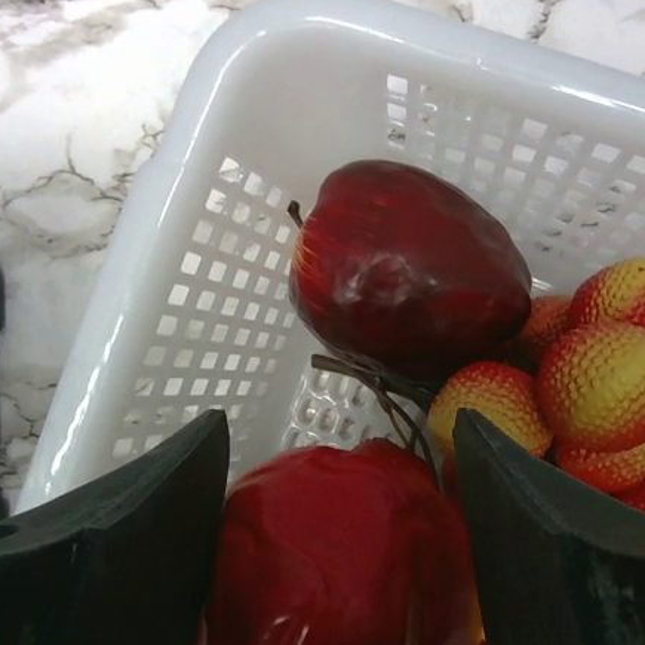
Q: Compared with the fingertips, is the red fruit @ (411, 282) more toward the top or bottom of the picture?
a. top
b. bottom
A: a
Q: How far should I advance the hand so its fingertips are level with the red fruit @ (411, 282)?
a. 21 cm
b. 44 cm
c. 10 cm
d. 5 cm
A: d
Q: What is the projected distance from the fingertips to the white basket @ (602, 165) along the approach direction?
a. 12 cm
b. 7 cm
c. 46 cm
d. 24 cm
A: b
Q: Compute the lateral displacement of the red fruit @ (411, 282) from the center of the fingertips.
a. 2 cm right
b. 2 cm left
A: a
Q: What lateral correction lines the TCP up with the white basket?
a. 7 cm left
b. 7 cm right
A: b
